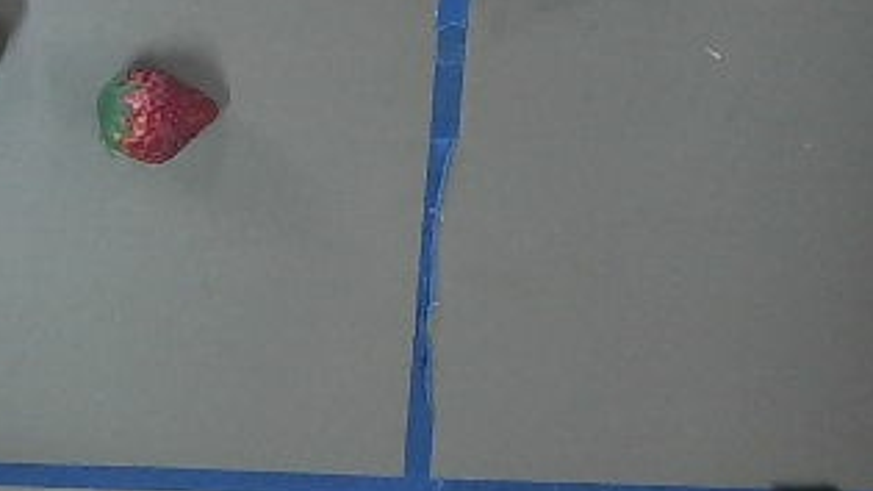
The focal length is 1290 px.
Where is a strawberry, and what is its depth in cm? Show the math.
Location: (151, 112)
Edge pixels: (111, 150), (180, 81)
Span in the image = √((180 - 111)² + (150 - 81)²) = 98 px
Physical span ≈ 3.1 cm
Distance = focal length × physical span / span in the image = 1290 × 3.1 / 98 = 40.8 cm
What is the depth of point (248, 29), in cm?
42.9
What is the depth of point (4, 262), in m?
0.452
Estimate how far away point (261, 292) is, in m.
0.453
